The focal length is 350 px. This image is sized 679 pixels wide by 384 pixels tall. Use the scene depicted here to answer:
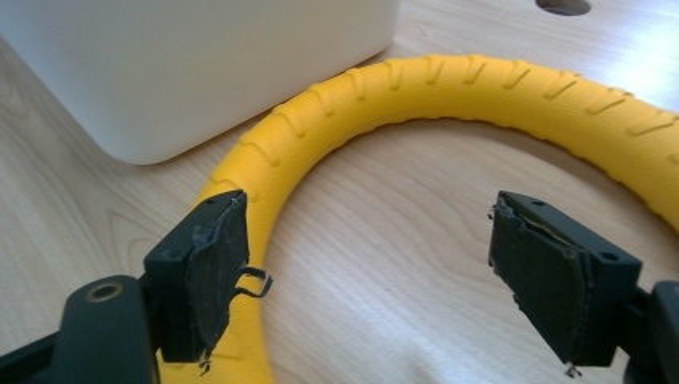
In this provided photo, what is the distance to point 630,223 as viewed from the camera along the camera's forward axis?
188 mm

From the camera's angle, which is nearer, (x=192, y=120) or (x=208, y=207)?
(x=208, y=207)

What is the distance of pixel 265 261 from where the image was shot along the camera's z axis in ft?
0.606

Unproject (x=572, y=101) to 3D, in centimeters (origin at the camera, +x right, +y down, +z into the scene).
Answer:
(13.5, -5.3, 19.8)

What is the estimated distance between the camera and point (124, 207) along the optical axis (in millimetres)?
211

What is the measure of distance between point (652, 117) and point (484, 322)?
0.141m

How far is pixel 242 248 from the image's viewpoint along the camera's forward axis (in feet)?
0.305

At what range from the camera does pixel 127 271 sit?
7.31 inches

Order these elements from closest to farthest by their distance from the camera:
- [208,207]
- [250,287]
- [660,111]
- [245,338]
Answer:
1. [208,207]
2. [245,338]
3. [250,287]
4. [660,111]

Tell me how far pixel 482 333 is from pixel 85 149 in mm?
276

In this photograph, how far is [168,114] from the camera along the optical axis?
20.2 cm

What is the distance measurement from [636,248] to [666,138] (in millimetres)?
58

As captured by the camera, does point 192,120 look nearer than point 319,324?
No

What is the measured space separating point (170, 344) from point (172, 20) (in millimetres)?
162

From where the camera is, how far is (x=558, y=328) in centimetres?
7.4

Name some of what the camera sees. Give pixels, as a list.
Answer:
- ring [482,88]

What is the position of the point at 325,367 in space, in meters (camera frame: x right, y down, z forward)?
(-0.005, 0.077, 0.153)

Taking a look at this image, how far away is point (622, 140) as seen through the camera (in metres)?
0.186
